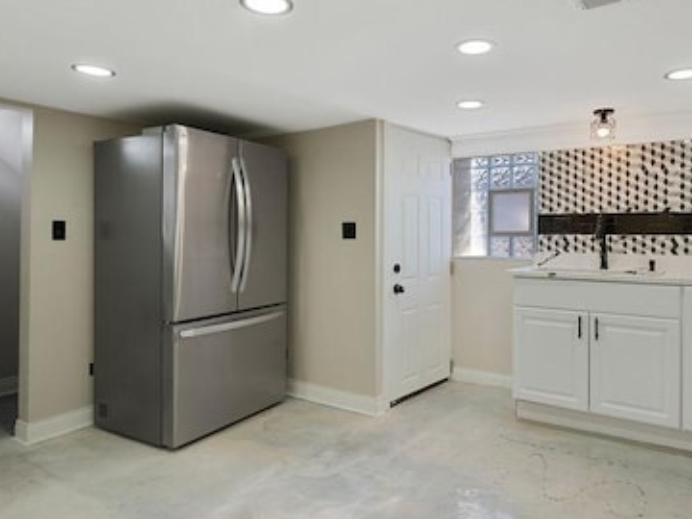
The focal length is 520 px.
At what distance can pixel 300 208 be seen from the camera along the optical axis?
4.03 m

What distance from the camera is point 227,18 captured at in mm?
1878

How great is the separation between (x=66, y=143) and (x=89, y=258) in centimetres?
74

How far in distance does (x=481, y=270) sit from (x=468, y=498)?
211cm

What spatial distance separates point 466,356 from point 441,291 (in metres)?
0.60

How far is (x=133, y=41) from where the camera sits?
2.16m

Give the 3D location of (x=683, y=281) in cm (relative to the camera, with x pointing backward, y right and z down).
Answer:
(-279, 191, 12)

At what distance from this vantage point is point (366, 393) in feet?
12.2

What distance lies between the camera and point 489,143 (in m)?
4.08

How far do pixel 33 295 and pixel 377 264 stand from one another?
2.08 meters

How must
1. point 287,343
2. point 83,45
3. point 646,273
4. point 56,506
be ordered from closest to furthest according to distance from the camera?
point 83,45 → point 56,506 → point 646,273 → point 287,343

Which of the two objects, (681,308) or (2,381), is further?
(2,381)

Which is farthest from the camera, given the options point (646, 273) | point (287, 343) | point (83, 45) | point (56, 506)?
point (287, 343)

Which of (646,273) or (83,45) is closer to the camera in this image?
(83,45)

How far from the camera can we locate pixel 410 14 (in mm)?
1779

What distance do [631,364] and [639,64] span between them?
1725 millimetres

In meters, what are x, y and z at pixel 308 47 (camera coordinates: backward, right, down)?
(-2.15, -0.15, -0.89)

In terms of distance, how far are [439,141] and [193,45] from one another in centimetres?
242

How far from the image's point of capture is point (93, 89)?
292 cm

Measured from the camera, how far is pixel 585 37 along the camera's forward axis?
1912 mm

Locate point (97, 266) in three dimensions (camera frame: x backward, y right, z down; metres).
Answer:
(-3.56, -1.56, 0.02)

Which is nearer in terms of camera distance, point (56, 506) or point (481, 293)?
point (56, 506)

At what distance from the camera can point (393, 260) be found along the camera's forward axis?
12.2 feet
